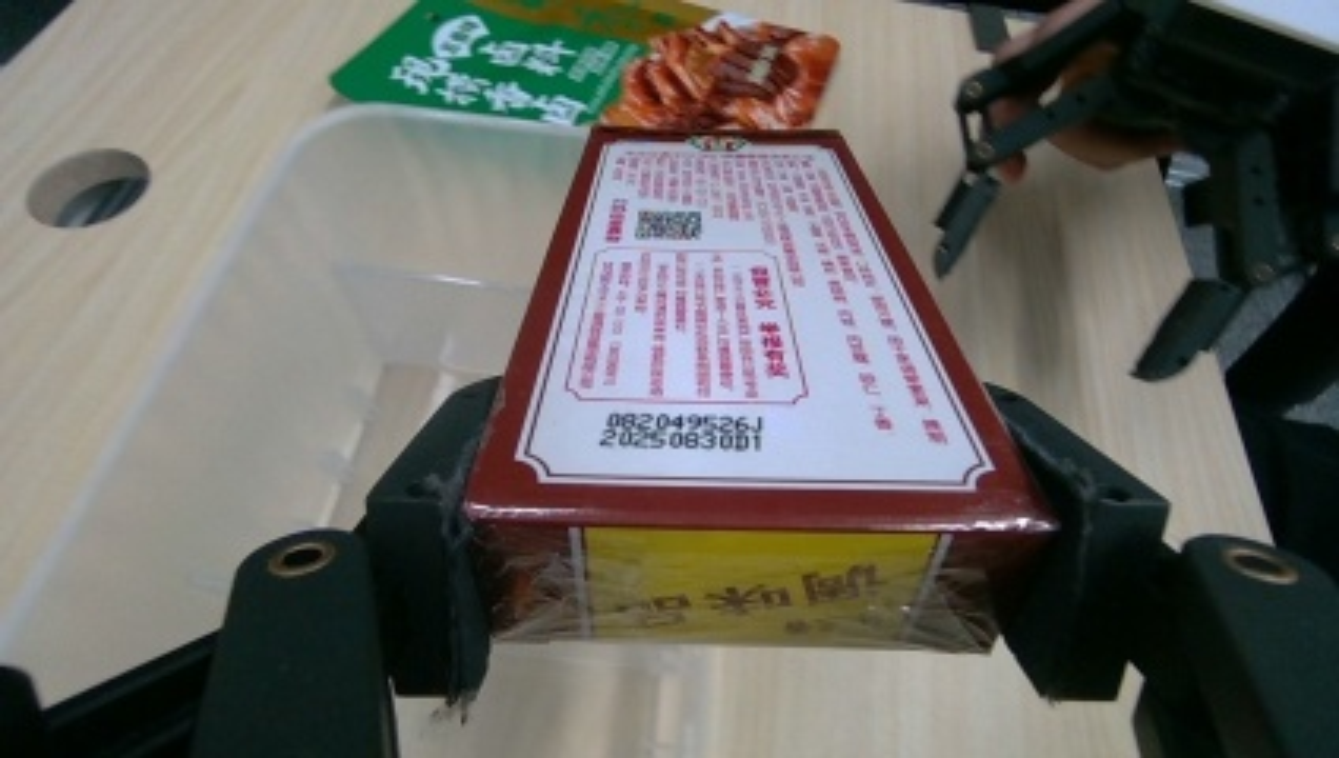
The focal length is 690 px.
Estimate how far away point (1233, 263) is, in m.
0.224
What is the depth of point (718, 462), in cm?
7.3
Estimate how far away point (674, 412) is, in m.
0.079
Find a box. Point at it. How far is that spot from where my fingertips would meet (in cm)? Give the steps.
Where the fingertips would meet: at (731, 418), depth ≈ 11.2 cm
Box: at (750, 481), depth ≈ 7.1 cm
Forward = object depth - fingertip depth = 7.1 - 11.2 = -4.1 cm
Right of the fingertips ≈ -0.2 cm
Down from the fingertips ≈ 0.4 cm
Straight-line distance = sqrt(forward^2 + right^2 + down^2) = sqrt((-4.1)^2 + (-0.2)^2 + 0.4^2) = 4.1 cm
